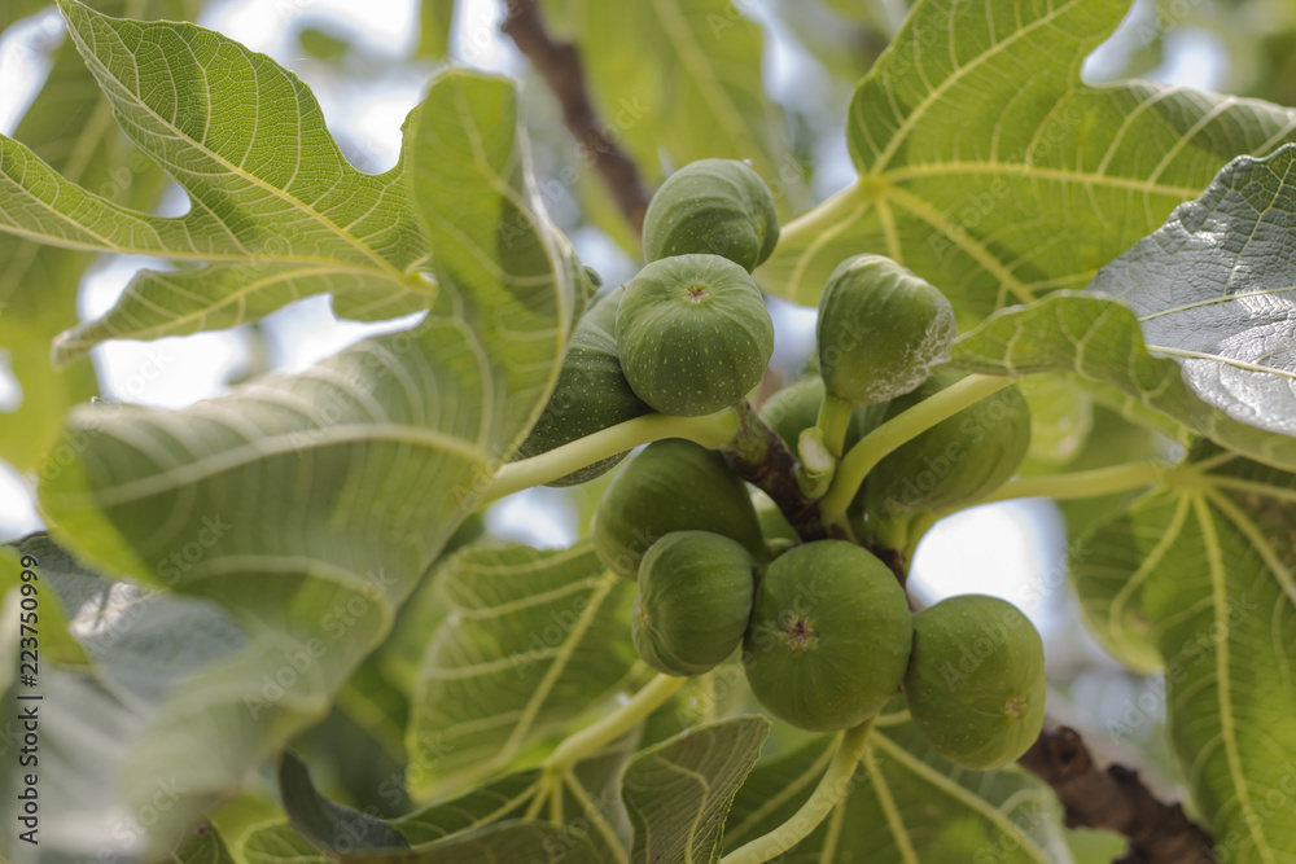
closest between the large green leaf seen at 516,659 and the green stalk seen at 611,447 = green stalk
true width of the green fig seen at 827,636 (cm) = 4.1
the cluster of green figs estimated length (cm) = 14.1
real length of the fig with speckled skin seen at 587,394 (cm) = 4.4
